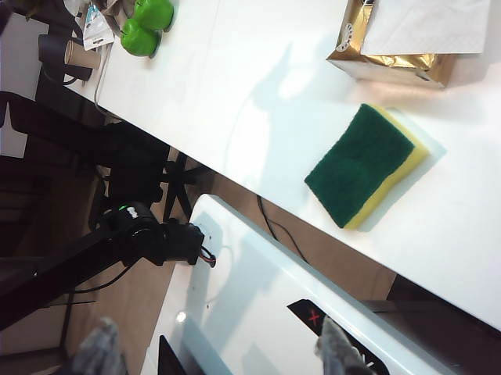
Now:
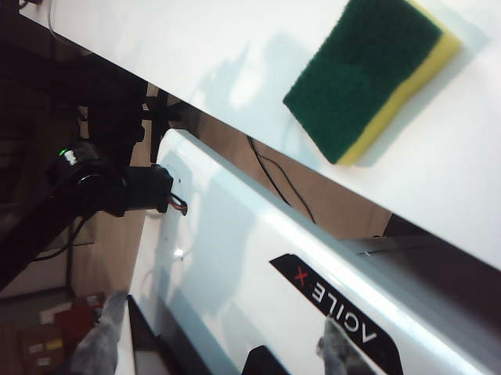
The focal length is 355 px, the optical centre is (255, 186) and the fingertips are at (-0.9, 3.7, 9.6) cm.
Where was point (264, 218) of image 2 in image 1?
[285, 270]
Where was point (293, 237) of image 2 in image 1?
[308, 286]
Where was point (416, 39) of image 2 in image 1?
[398, 148]
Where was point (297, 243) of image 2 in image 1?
[312, 291]
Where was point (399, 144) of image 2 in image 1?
[388, 216]
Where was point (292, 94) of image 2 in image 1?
[311, 176]
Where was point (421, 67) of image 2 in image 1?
[402, 165]
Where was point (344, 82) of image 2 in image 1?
[349, 171]
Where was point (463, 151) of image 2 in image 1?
[433, 223]
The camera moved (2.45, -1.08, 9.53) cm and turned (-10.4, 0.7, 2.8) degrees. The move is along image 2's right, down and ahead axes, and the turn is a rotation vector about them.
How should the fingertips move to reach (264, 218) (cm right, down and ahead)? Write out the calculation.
Match in image 1: (285, 270)
Lens distortion: small
Corrected for the turn = (285, 270) rotated by (10.4, -0.7, -2.8) degrees = (282, 203)
Parallax in x = 282 − 264 = 18 px
Pixels from centre = 282 − 255 = 27 px
Depth = (focal length × move right − pixels from centre × move ahead) / parallax = (355 × 2.45 − 27 × 9.53) / 18 = (869.75 − 257.31) / 18 = 612.44 / 18 = 34.0 cm
Right of the camera = (x − centre x) × depth / focal length = (264 − 255) × 34.0 / 355 = 0.9 cm
Down from the camera = (y − centre y) × depth / focal length = (218 − 186) × 34.0 / 355 = 3.1 cm
Offset = (right, down, depth) − fingertips = (0.9, 3.1, 34.0) − (-0.9, 3.7, 9.6) = (1.8, -0.6, 24.4) cm
Between the fingers? no
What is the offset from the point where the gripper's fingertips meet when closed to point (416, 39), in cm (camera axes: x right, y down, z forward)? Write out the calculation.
Match in image 1: (398, 148)
Lens distortion: small
Corrected for the turn = (398, 148) rotated by (10.4, -0.7, -2.8) degrees = (395, 74)
Parallax in y = 74 − 39 = 35 px
Pixels from centre = 74 − 186 = -112 px
Depth = (focal length × move down − pixels from centre × move ahead) / parallax = (355 × (-1.08) − (-112) × 9.53) / 35 = (-383.4 − (-1067.36)) / 35 = 683.96 / 35 = 19.5 cm
Right of the camera = (x − centre x) × depth / focal length = (416 − 255) × 19.5 / 355 = 8.8 cm
Down from the camera = (y − centre y) × depth / focal length = (39 − 186) × 19.5 / 355 = -8.1 cm
Offset = (right, down, depth) − fingertips = (8.8, -8.1, 19.5) − (-0.9, 3.7, 9.6) = (9.7, -11.8, 9.9) cm
Between the fingers? no
